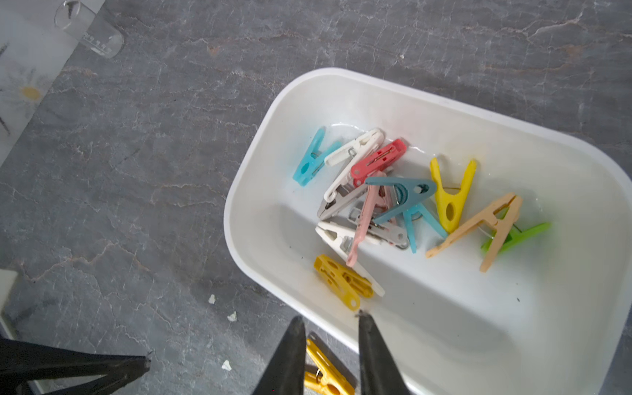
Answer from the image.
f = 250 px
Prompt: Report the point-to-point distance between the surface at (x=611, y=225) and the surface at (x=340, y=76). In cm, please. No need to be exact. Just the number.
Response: 19

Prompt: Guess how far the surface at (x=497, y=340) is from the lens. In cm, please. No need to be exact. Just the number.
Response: 18

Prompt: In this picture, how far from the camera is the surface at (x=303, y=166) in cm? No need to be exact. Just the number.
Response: 25

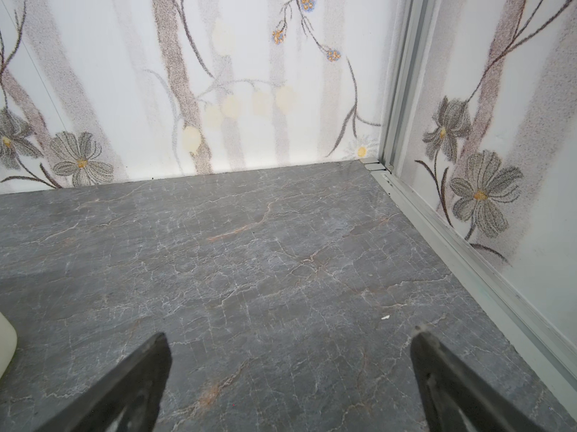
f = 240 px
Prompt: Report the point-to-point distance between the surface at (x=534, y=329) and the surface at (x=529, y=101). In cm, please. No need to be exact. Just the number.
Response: 22

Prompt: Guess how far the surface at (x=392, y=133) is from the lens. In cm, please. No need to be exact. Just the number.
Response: 47

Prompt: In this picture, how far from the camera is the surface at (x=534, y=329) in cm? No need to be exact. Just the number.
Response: 24

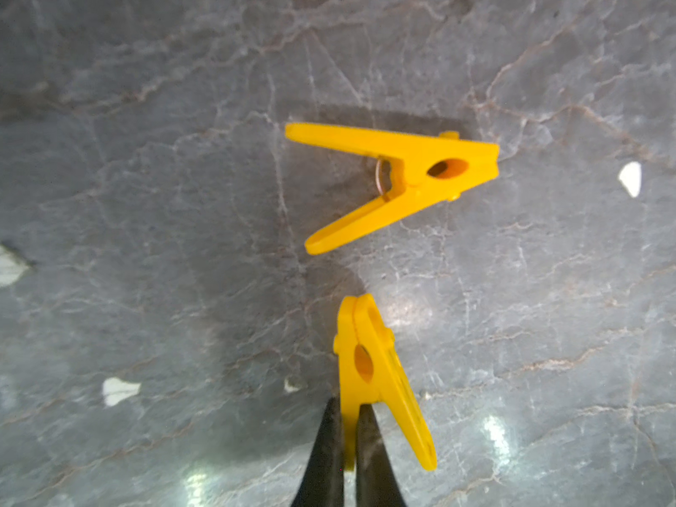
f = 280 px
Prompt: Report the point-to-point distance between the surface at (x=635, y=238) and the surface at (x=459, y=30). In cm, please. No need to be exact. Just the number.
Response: 10

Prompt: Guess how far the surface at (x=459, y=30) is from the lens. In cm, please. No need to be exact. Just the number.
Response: 7

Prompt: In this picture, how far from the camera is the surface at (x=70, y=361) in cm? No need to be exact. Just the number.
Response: 8

